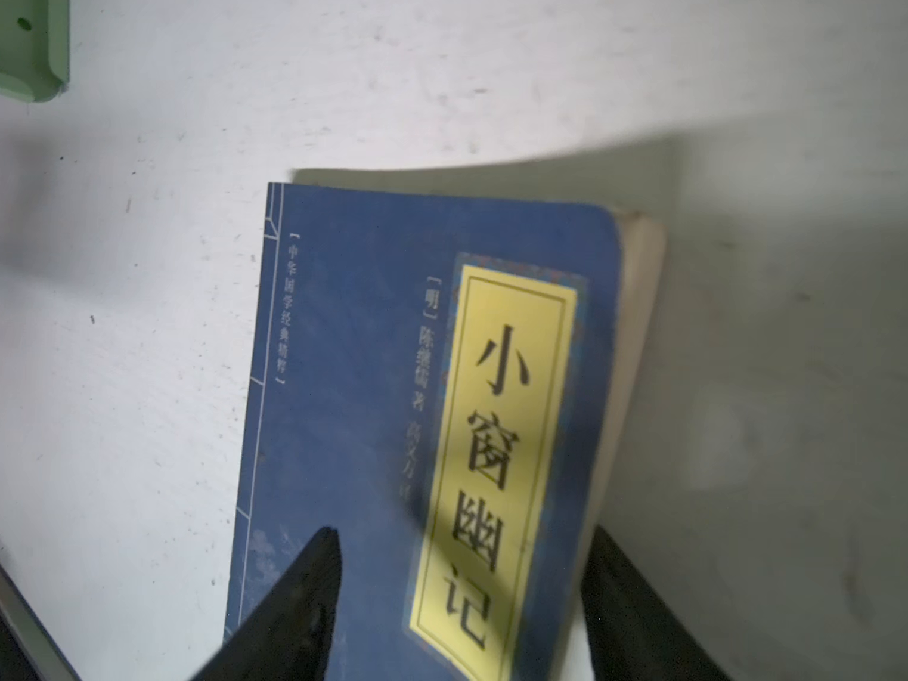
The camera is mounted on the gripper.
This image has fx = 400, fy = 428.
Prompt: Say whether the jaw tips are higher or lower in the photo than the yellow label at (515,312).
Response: lower

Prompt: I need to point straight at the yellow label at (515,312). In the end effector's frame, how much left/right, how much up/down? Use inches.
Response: right: 0.6 / up: 1.8

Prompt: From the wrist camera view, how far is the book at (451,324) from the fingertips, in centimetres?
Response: 5.0

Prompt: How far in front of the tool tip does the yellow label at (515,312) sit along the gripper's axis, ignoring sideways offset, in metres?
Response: 0.024

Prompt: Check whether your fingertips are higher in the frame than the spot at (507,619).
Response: yes

